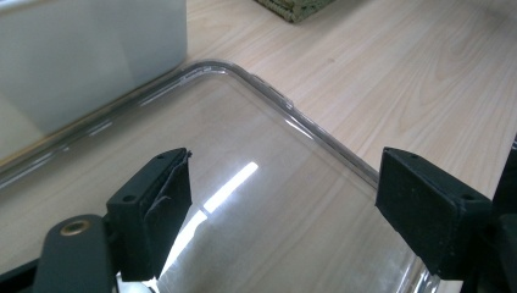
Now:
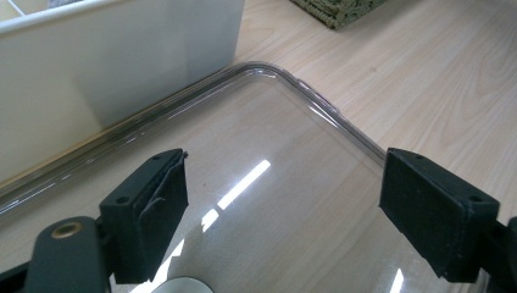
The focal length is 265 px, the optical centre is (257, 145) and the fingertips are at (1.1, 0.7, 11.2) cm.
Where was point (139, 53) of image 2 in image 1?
[69, 56]
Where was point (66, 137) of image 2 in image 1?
[3, 145]
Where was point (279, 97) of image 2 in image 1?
[233, 93]
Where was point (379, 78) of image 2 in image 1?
[337, 69]
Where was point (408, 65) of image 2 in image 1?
[368, 53]
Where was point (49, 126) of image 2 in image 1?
out of view
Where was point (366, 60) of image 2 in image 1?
[324, 51]
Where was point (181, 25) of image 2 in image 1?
[112, 25]
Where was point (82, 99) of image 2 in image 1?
[13, 108]
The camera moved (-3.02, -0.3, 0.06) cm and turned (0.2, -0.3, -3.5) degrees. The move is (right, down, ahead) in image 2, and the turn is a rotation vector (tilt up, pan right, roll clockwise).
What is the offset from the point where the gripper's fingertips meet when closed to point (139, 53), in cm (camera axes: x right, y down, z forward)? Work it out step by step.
In image 1: (69, 56)
Lens distortion: small
With the camera's turn undone = (69, 56) rotated by (-0.2, 0.3, 3.5) degrees = (77, 46)
Disparity in x = 77 - 139 = -62 px
Pixels from centre = 77 - 257 = -180 px
Depth = (focal length * move right - pixels from centre * move ahead) / disparity = (265 * (-3.02) - (-180) * 0.06) / (-62) = (-800.3 - (-10.8)) / (-62) = -789.5 / (-62) = 12.7 cm
Right of the camera = (x - centre x) * depth / focal length = (139 - 257) * 12.7 / 265 = -5.7 cm
Down from the camera = (y - centre y) * depth / focal length = (53 - 145) * 12.7 / 265 = -4.4 cm
From the fingertips = (right, down, depth) - fingertips = (-5.7, -4.4, 12.7) - (1.1, 0.7, 11.2) = (-6.8, -5.1, 1.5) cm
Would the fingertips close on that exact spot? no
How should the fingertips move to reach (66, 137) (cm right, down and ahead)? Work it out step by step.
In image 1: (3, 145)
Lens distortion: small
With the camera's turn undone = (3, 145) rotated by (-0.2, 0.3, 3.5) degrees = (6, 131)
Disparity in x = 6 - 66 = -60 px
Pixels from centre = 6 - 257 = -251 px
Depth = (focal length * move right - pixels from centre * move ahead) / disparity = (265 * (-3.02) - (-251) * 0.06) / (-60) = (-800.3 - (-15.06)) / (-60) = -785.24 / (-60) = 13.1 cm
Right of the camera ≈ -9.6 cm
Down from the camera ≈ -0.4 cm
From the fingertips = (right, down, depth) - fingertips = (-9.6, -0.4, 13.1) - (1.1, 0.7, 11.2) = (-10.7, -1.1, 1.9) cm
Would the fingertips close on that exact spot? no
